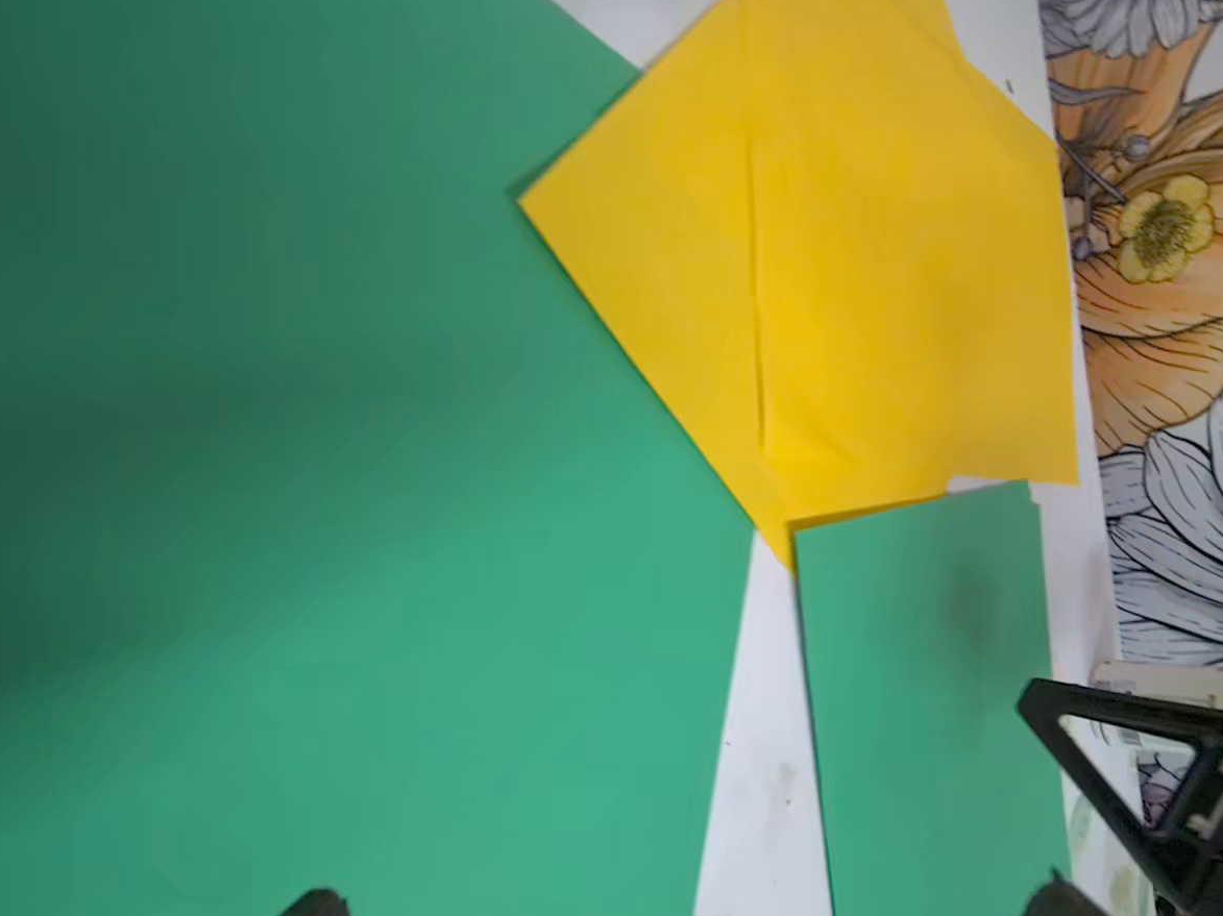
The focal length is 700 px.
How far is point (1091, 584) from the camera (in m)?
0.453
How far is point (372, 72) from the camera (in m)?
0.166
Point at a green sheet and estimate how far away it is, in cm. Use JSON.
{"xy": [924, 583], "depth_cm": 31.4}
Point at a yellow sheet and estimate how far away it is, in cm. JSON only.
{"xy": [799, 218], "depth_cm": 27.1}
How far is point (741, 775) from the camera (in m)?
0.233
